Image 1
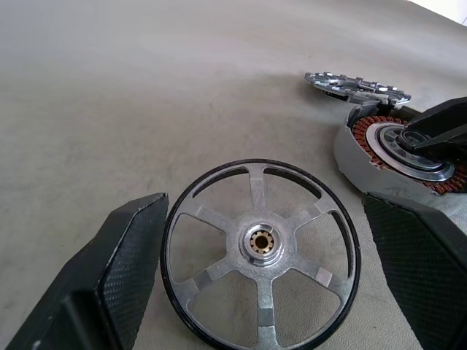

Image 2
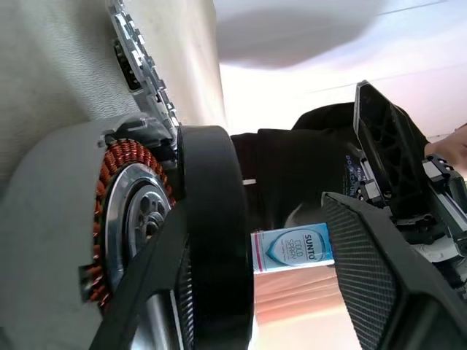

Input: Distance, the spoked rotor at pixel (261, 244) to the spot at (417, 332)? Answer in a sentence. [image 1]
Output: A string stretched from the spoked rotor at pixel (261, 244) to the spot at (417, 332) would measure 5.8 cm.
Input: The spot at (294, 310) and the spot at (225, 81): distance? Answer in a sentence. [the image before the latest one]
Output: The actual distance between the spot at (294, 310) and the spot at (225, 81) is close to 20.3 cm.
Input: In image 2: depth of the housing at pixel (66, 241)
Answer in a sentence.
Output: The z-distance from the camera to the housing at pixel (66, 241) is 6.4 cm.
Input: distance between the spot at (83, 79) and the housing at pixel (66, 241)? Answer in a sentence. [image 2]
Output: The actual distance between the spot at (83, 79) and the housing at pixel (66, 241) is close to 7.5 cm.
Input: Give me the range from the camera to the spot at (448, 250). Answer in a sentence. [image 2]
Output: The depth of the spot at (448, 250) is 16.3 cm.
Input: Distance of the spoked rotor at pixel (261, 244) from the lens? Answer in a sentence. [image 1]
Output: The scene depth at the spoked rotor at pixel (261, 244) is 11.6 cm.
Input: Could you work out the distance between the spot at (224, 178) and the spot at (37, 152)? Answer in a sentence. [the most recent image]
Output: As the crow flies, the spot at (224, 178) to the spot at (37, 152) is 5.2 cm.
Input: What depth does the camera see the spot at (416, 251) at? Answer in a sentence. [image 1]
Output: Measured from the camera, the spot at (416, 251) is 7.3 cm away.
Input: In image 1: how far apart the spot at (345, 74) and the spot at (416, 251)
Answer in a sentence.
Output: The real-world distance between the spot at (345, 74) and the spot at (416, 251) is approximately 28.4 cm.
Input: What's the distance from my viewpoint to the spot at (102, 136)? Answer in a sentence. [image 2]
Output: The spot at (102, 136) lies at roughly 7.6 cm from the camera.
